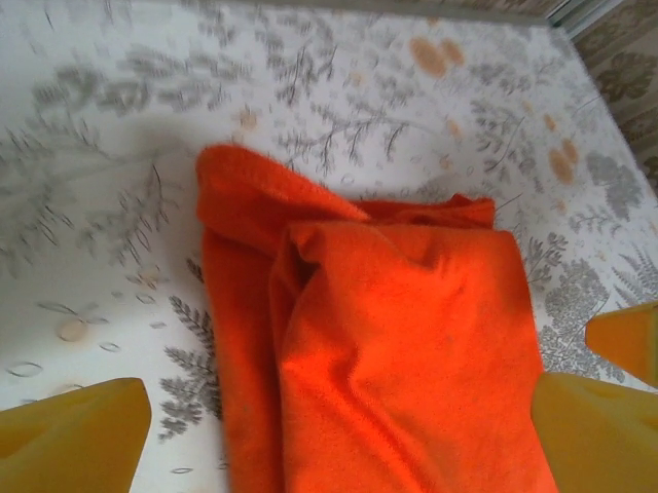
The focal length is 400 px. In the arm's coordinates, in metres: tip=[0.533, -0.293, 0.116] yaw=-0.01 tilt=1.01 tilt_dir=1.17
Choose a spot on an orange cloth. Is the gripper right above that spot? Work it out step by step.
Orange cloth: pixel (380, 364)
Where the gripper would land: (239, 411)
Gap right in the picture ≈ 0.043 m
Gap up in the picture ≈ 0.016 m
Picture right, in the arm's axes = (cos(yaw), sin(yaw)) = (cos(-0.01), sin(-0.01)) = (1.000, -0.010)
Picture up, in the arm's axes = (-sin(yaw), cos(yaw)) = (0.010, 1.000)
Move = gap right × picture right + gap up × picture up = 0.043 × (1.000, -0.010) + 0.016 × (0.010, 1.000) = (0.043, 0.016) m
New position = tip + move = (0.533, -0.293) + (0.043, 0.016) = (0.576, -0.277) m
Distance to move = √(0.043² + 0.016²) = 0.046 m
Lined up (within 0.02 m)? 0.046 ≥ 0.02, so no
